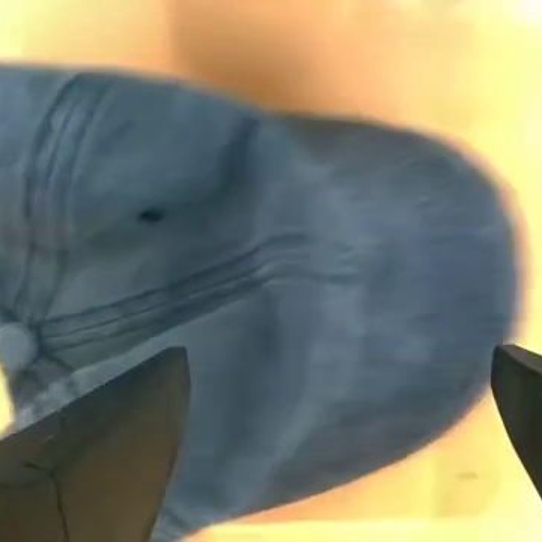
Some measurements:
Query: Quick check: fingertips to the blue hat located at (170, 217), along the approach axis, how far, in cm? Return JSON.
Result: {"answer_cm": 5.9}
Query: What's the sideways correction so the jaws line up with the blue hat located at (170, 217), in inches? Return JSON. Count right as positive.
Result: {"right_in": -1.9}
